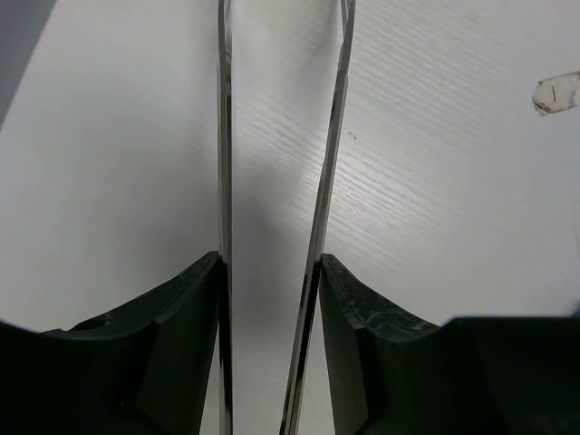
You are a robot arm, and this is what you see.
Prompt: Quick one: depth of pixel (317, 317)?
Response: 214 mm

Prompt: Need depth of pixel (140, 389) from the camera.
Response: 68 mm

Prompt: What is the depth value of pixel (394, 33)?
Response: 198 mm

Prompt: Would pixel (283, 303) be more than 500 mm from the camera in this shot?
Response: no

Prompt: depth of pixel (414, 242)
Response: 212 mm

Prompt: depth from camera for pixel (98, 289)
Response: 203 mm

